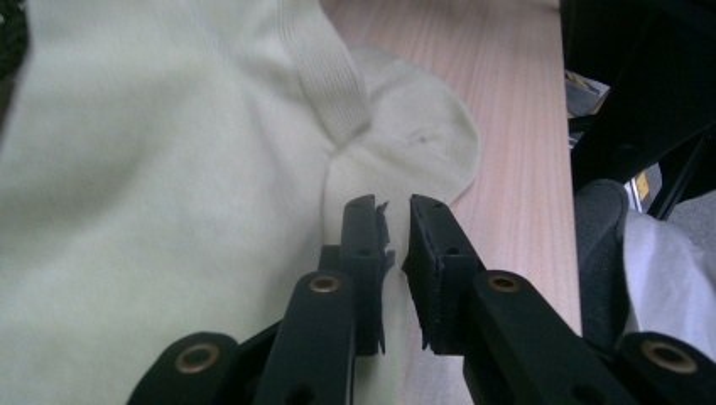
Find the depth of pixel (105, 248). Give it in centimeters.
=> About 8.3 cm
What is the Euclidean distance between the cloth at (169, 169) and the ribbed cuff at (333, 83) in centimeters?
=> About 6.6 cm
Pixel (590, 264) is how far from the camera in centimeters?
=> About 20.7 cm
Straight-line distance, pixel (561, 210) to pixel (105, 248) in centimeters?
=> About 15.8 cm
